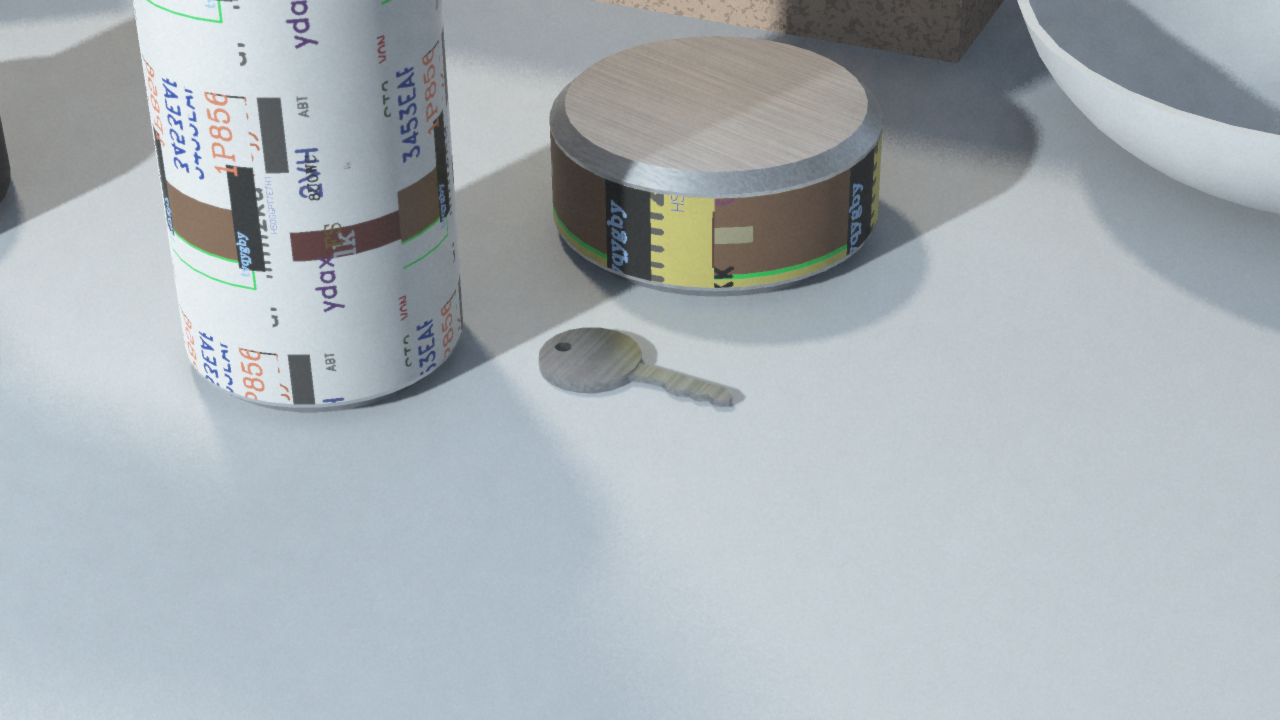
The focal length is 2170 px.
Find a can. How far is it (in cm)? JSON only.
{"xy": [715, 165], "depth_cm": 52.2}
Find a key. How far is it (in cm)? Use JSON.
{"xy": [613, 366], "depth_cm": 50.7}
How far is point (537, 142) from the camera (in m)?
0.608
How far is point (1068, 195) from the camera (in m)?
0.579
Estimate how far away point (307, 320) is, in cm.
47.9
